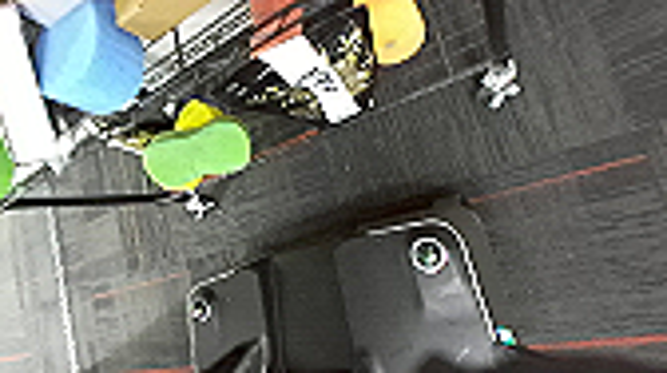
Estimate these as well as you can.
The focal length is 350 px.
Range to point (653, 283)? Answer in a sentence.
Point (653, 283) is at a depth of 63.6 centimetres.

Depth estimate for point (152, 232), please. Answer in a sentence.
Seen from the camera, point (152, 232) lies at a depth of 128.2 centimetres.

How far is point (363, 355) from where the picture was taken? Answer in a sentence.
From where the picture was taken, point (363, 355) is about 59.0 centimetres away.

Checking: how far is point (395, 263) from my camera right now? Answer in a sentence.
From where the picture was taken, point (395, 263) is about 58.5 centimetres away.

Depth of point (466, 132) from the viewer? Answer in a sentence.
From the viewpoint of this photo, point (466, 132) is 78.7 centimetres away.

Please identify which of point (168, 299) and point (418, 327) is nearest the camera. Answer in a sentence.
Comparing point (168, 299) and point (418, 327), the smaller distance from the camera belongs to point (418, 327).

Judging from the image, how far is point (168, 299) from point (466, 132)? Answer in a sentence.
Measured in 3D, the distance from point (168, 299) to point (466, 132) is 112.2 centimetres.

